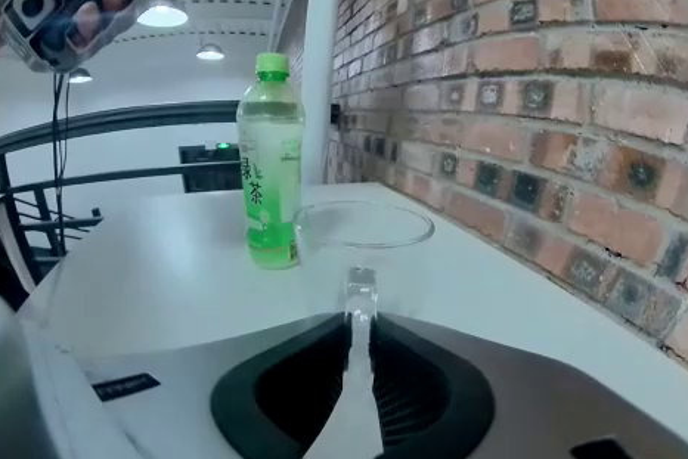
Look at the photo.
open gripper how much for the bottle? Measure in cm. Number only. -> 6
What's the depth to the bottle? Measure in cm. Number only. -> 21
